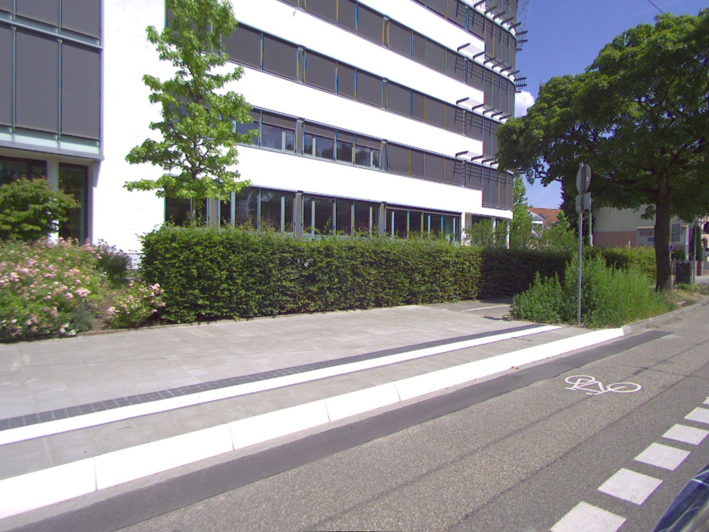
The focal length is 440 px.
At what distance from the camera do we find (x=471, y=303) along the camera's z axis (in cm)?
1307

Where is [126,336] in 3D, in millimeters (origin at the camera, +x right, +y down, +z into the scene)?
(-3716, 1108, 7163)

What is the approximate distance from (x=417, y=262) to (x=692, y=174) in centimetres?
1309

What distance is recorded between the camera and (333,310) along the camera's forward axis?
10.7m

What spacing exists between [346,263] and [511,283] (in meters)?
7.84

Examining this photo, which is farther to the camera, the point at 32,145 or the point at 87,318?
the point at 32,145

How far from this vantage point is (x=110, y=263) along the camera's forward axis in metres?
10.5

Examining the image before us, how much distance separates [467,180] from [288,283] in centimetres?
2015

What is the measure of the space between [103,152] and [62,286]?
9061mm

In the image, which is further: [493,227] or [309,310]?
[493,227]

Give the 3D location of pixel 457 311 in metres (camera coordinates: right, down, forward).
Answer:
(2.60, 1.11, 11.14)

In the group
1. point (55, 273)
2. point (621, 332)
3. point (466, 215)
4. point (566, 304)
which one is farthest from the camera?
point (466, 215)

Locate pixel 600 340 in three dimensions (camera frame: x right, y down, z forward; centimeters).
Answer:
(476, 138, 854)

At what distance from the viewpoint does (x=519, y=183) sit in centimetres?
3549

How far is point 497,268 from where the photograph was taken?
599 inches

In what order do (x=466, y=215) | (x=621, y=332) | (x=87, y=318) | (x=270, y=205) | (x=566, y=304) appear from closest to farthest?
(x=87, y=318) → (x=621, y=332) → (x=566, y=304) → (x=270, y=205) → (x=466, y=215)

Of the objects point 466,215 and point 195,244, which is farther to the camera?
point 466,215

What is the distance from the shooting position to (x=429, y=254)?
506 inches

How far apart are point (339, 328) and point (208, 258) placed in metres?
2.91

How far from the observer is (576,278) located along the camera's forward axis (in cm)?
1061

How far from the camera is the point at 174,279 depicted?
821 centimetres

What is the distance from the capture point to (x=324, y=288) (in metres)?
10.3

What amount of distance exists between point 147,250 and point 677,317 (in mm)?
13233
